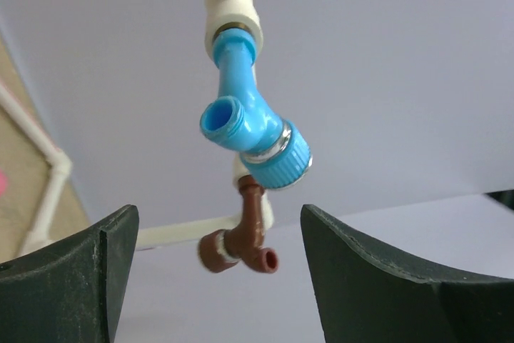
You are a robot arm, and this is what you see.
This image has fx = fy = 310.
Which side should the gripper move toward to decrease its distance from the brown faucet at 249,229?
A: right
B: left
Answer:
A
The blue faucet at 255,132 remains still. In the picture, must the brown faucet at 249,229 travel down or up to get to it?
A: down
B: up
Answer:
B
to avoid bumping into the blue faucet at 255,132, should the gripper go left or right?
A: left
B: right
Answer:
A
In this photo, would you say the white pipe at 233,18 is down or up from the brown faucet at 249,229?
A: down
B: up
Answer:
B
